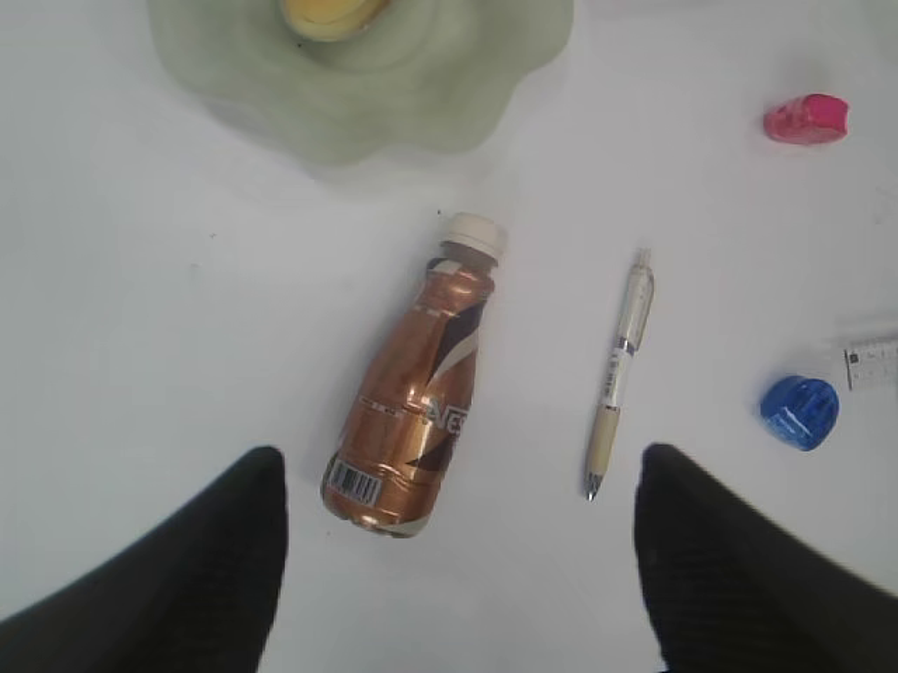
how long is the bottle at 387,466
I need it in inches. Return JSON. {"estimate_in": 6.5}
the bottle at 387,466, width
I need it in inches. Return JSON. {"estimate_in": 2.0}
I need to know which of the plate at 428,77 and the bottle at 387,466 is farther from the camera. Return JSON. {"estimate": "plate"}
